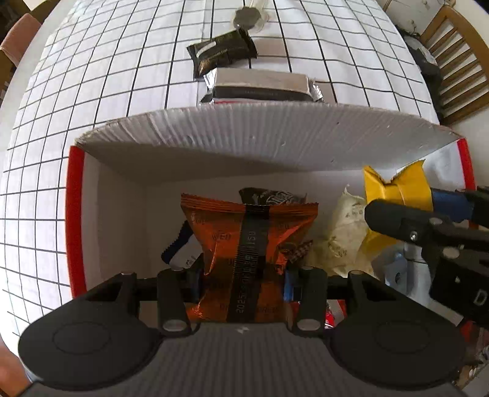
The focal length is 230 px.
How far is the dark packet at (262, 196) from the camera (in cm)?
21.6
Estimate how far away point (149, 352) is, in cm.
4.7
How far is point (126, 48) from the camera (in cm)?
24.1
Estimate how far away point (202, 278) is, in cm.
10.8
